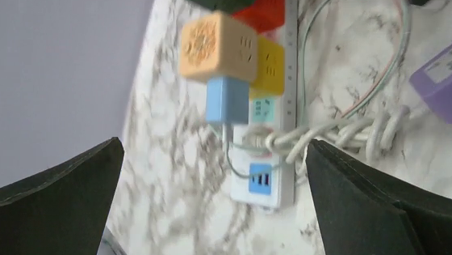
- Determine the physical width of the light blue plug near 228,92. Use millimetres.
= 41
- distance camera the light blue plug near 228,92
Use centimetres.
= 29.2
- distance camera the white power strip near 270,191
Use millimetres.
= 356
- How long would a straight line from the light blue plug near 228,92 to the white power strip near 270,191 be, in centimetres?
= 13.4
